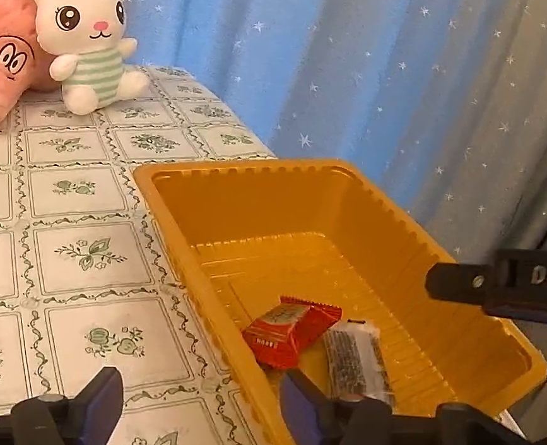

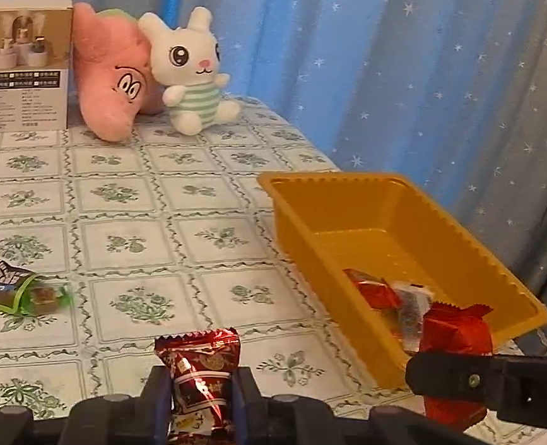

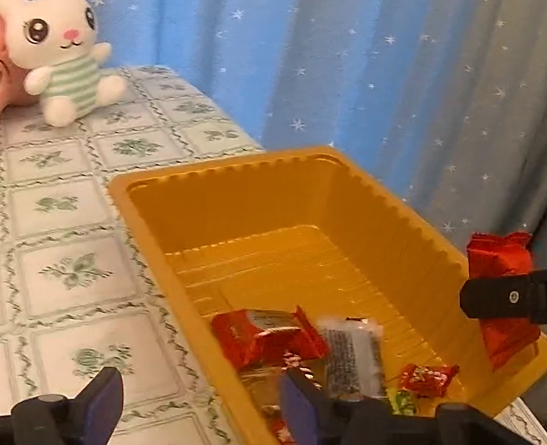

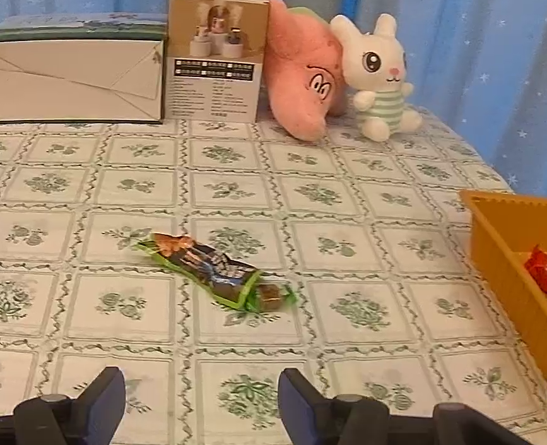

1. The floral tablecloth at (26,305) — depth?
0.335 meters
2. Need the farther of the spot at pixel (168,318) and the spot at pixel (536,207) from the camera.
the spot at pixel (536,207)
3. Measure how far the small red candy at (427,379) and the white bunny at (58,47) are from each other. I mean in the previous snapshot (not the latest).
0.482 meters
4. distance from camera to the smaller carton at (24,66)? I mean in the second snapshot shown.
0.549 meters
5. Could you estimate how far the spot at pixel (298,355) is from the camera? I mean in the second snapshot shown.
0.376 meters
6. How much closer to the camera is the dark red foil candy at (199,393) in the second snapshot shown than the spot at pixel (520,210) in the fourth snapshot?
0.362 meters
